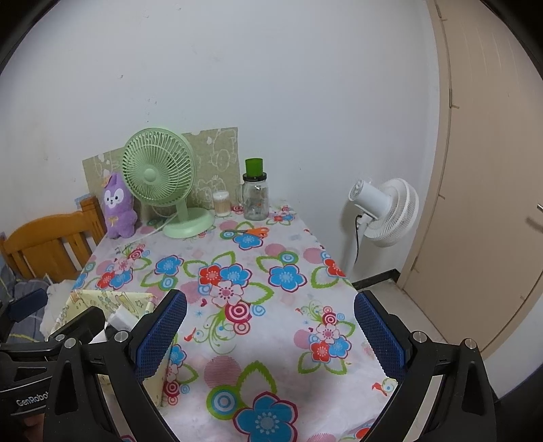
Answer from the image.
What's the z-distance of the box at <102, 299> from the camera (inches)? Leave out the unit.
10.3
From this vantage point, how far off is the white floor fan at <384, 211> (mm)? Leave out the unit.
706
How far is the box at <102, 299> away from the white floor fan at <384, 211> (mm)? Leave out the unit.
872
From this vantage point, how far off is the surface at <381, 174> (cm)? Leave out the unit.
85.8
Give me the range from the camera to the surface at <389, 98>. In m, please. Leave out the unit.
0.665
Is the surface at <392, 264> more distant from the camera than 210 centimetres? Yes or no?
no
